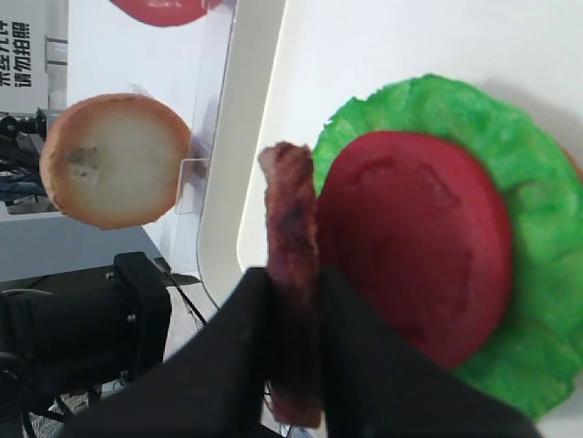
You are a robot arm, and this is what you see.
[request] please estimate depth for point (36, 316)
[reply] Close to 41cm.
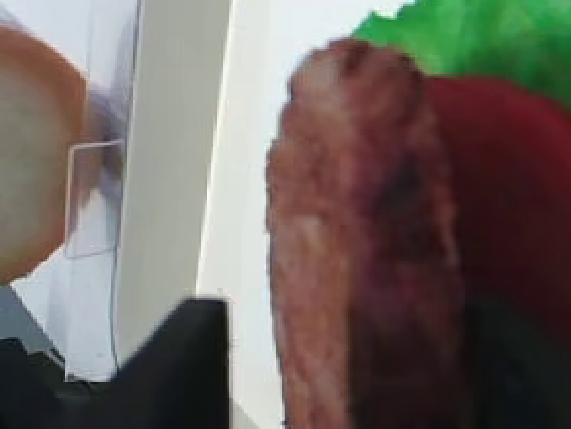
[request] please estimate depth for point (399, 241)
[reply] Close to 11cm.
